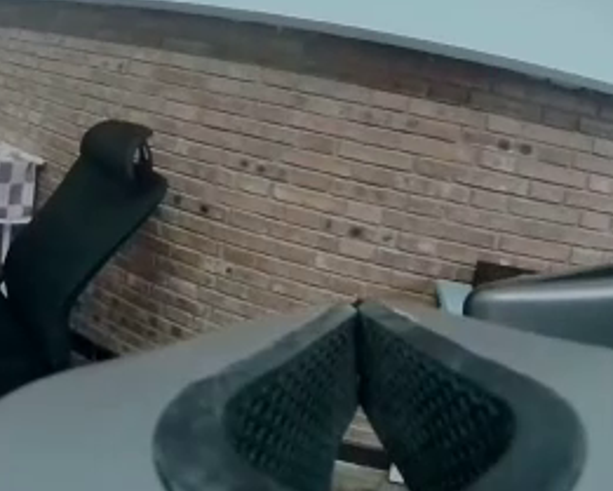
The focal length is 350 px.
the spot at (522, 306) depth value ... 116 millimetres
range to the spot at (88, 78) ... 1219 millimetres
spatial distance the spot at (142, 163) to the spot at (200, 85) ... 331 millimetres
further back: the spot at (128, 62) or the spot at (452, 290) ... the spot at (128, 62)
depth of the spot at (200, 85) ... 1111 millimetres
distance camera to the spot at (142, 163) ... 1041 millimetres
the spot at (27, 120) z-depth ... 1340 millimetres
